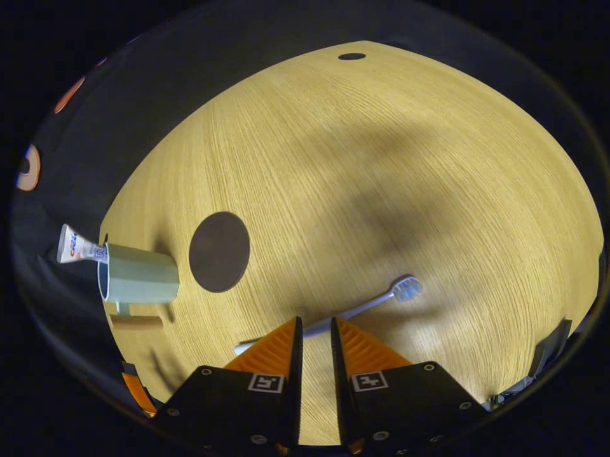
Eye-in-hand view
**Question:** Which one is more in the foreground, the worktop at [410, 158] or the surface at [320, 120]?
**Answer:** the worktop at [410, 158]

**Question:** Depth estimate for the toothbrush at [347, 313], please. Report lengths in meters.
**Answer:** 0.144m

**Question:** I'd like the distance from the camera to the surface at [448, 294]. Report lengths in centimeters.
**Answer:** 12.1cm

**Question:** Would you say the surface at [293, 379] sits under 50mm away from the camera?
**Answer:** no

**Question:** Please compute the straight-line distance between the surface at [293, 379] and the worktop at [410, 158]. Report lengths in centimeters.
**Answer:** 20.3cm

